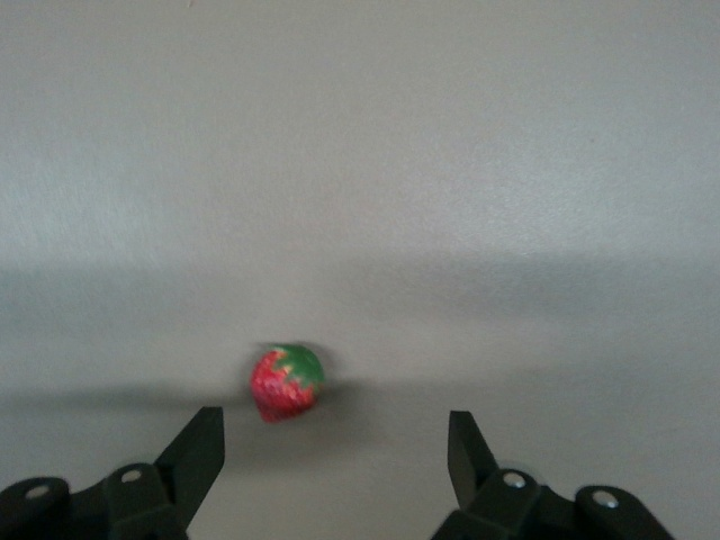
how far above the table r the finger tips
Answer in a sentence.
The tips are 46 millimeters up.
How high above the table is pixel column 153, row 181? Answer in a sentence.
It's 0 millimeters up.
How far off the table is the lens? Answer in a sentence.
It's 207 millimeters up.
